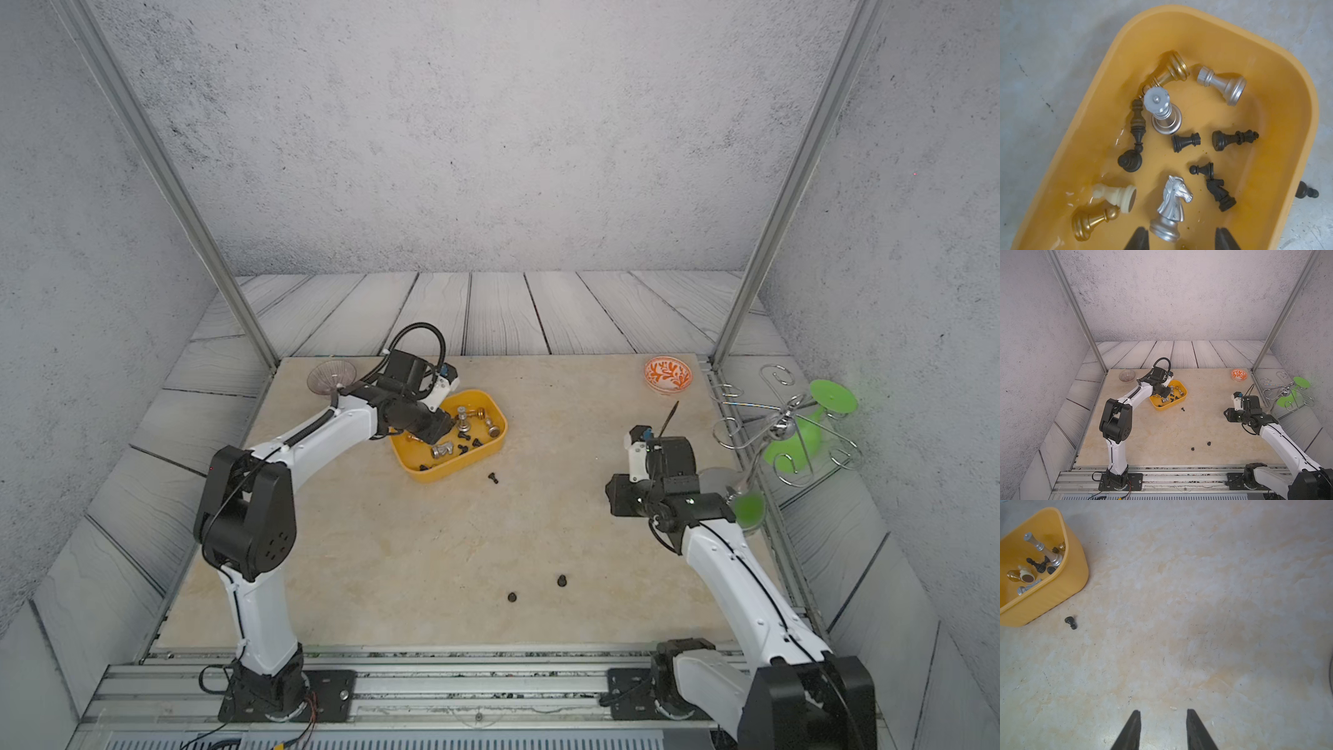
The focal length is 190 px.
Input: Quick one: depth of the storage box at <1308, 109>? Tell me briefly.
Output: About 137 mm.
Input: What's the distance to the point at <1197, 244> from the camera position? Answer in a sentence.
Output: The point at <1197, 244> sits about 186 mm away.
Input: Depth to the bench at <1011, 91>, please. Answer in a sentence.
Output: The camera is 219 mm from the bench at <1011, 91>.
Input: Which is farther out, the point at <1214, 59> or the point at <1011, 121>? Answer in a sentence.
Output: I'd go with the point at <1011, 121>.
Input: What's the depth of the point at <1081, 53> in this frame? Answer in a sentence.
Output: The camera is 220 mm from the point at <1081, 53>.
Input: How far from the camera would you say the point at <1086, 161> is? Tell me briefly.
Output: Roughly 176 mm.
